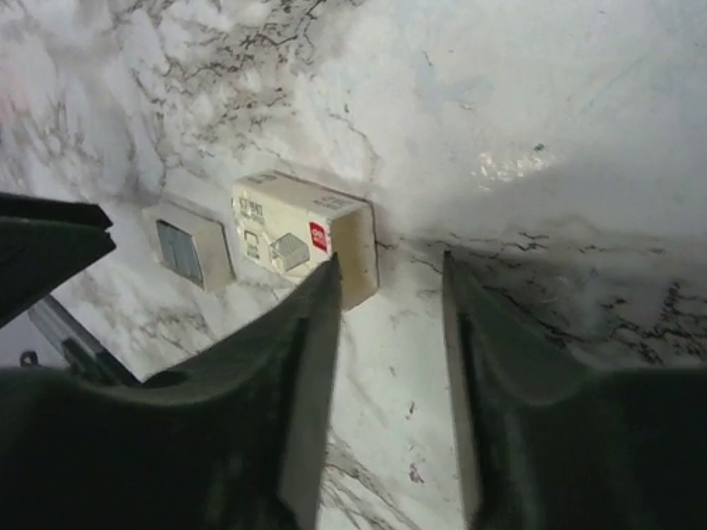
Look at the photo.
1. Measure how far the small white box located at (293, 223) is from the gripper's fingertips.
Looks like 1.6 inches.
